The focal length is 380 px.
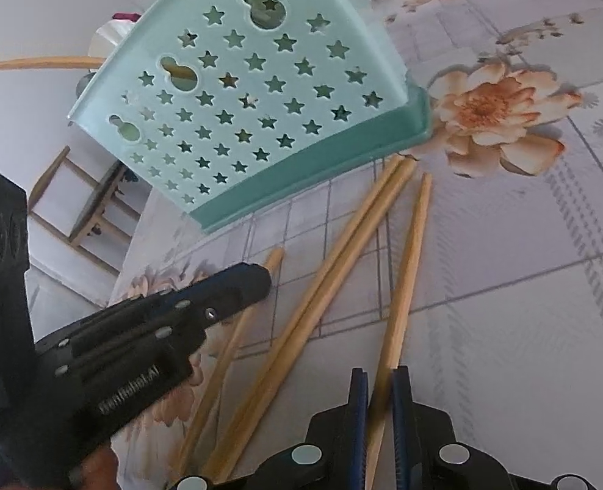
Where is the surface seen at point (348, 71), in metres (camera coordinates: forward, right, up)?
(0.168, 0.019, 0.085)

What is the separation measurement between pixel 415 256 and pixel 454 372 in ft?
0.170

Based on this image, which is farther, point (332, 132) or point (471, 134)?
point (332, 132)

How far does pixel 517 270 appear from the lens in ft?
0.382

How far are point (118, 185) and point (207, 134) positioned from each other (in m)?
1.805

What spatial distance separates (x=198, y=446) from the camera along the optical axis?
170mm

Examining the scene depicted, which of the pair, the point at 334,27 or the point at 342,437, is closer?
the point at 342,437

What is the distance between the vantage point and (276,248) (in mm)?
213

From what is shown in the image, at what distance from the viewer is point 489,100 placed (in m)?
0.177

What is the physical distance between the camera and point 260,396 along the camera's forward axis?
15.5 cm

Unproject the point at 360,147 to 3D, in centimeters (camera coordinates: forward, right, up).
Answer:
(20.3, 3.1, 5.5)

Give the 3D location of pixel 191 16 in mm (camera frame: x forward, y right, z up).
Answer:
(151, -59, 109)

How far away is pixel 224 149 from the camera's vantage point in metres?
0.222

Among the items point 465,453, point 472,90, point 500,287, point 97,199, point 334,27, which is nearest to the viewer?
point 465,453

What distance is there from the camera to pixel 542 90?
0.517 feet

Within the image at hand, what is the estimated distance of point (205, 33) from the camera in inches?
6.27

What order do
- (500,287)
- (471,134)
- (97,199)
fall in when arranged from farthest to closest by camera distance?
(97,199) > (471,134) > (500,287)

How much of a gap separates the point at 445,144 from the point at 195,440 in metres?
0.200

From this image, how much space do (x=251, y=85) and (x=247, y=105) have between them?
14 millimetres

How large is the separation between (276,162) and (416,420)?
174 mm

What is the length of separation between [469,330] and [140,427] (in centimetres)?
21.3

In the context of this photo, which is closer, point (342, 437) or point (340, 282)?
point (342, 437)

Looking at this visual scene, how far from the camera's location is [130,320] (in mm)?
185
